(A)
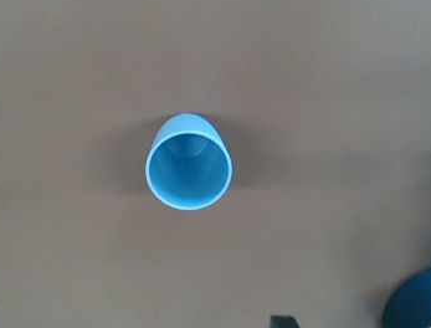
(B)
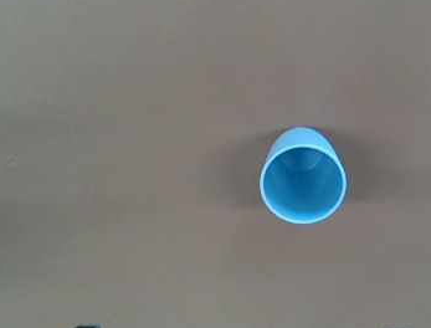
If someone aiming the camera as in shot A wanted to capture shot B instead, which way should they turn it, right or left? left
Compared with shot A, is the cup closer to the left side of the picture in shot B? no
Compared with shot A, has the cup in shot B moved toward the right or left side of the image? right
